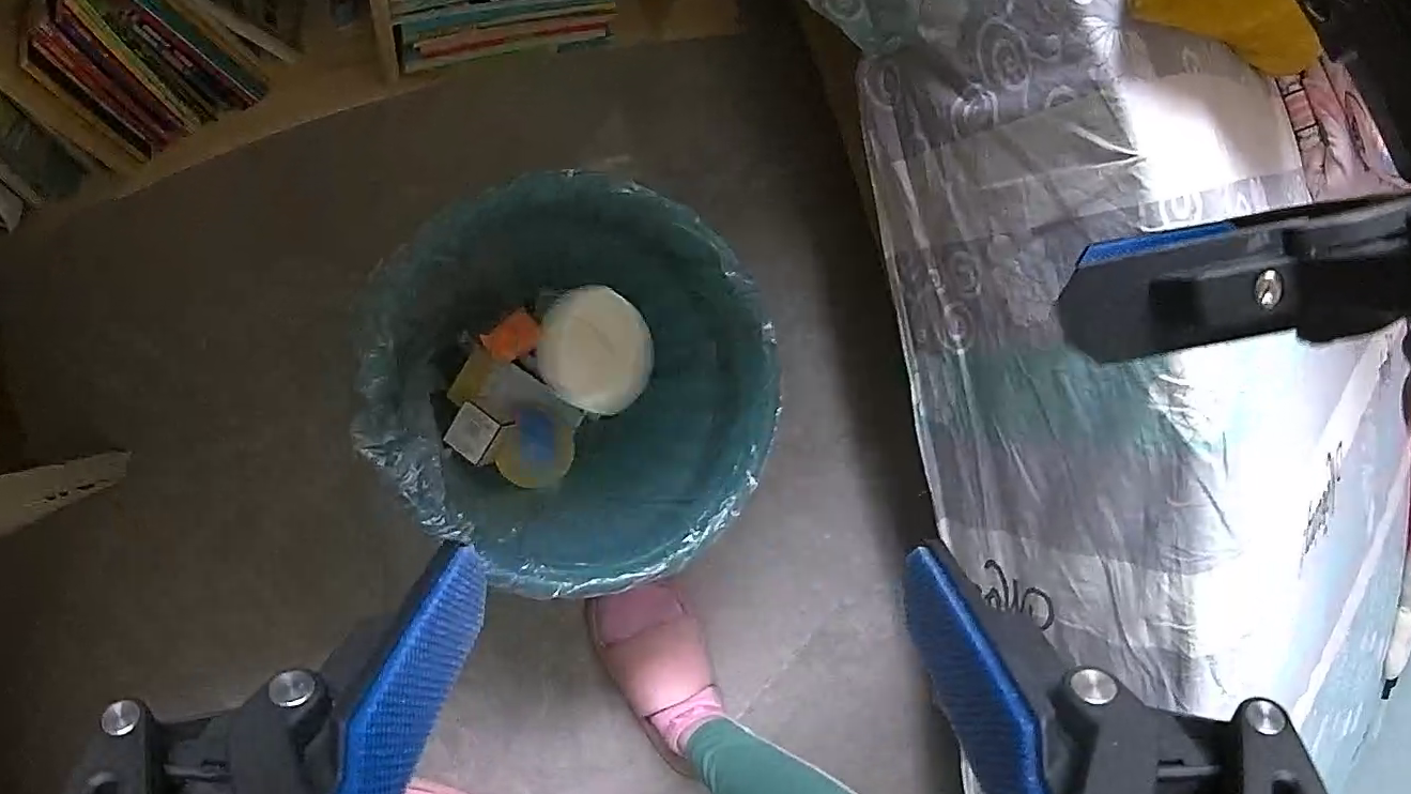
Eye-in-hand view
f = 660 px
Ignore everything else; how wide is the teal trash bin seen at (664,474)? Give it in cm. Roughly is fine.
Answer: 23
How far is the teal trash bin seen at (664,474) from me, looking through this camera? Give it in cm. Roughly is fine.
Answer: 49
